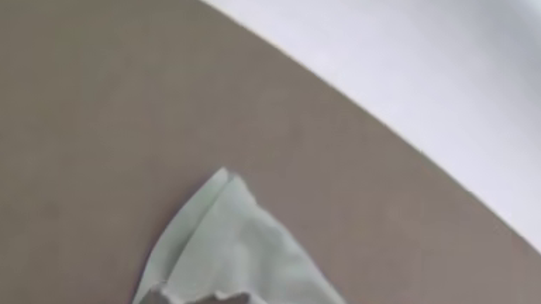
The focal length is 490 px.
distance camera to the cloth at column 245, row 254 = 269 mm
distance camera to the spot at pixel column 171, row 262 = 254 mm
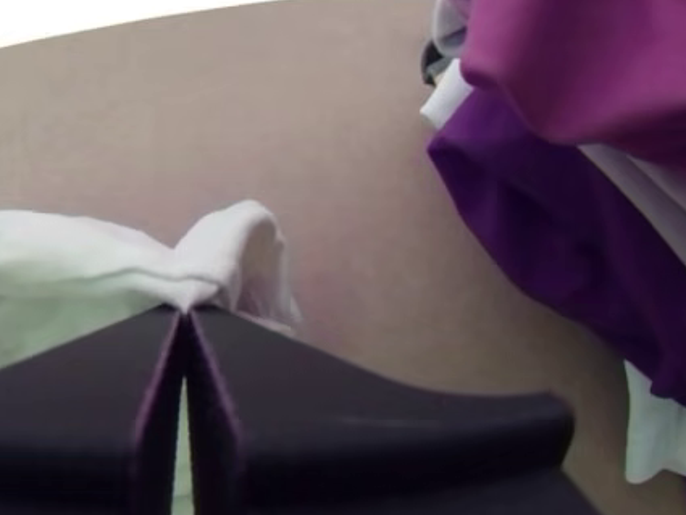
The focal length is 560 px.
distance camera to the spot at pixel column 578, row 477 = 201 mm
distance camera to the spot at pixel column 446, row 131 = 158 mm
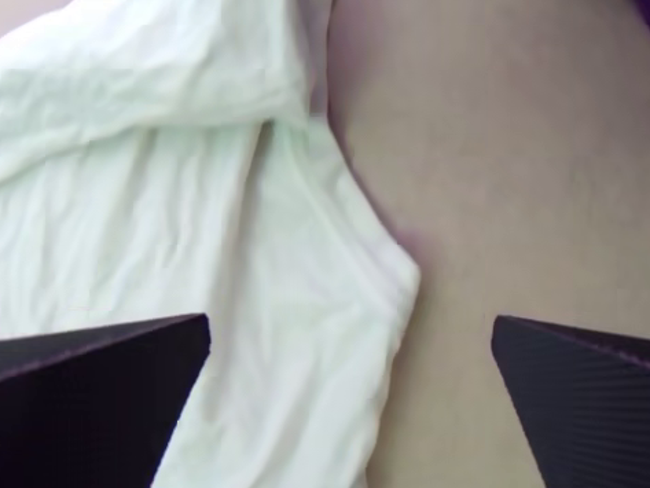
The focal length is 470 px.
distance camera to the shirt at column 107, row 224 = 229 mm
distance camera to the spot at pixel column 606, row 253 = 178 mm
